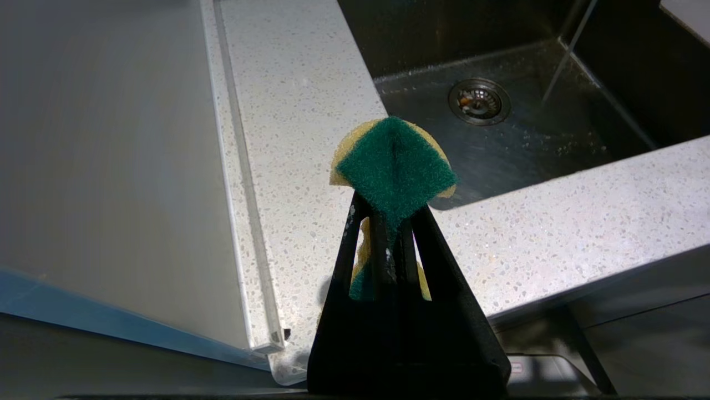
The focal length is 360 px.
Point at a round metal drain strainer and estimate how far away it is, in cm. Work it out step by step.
Pixel: (479, 101)
Opposite edges: (449, 101), (509, 101)
Size in the image = 509 − 449 = 60 px
Actual size ≈ 11.9 cm
Distance from the camera = focal length × actual size ÷ size in the image = 360 × 11.9 ÷ 60 = 71.4 cm
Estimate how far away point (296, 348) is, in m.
0.281
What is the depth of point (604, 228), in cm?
32.6
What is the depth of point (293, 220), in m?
0.331
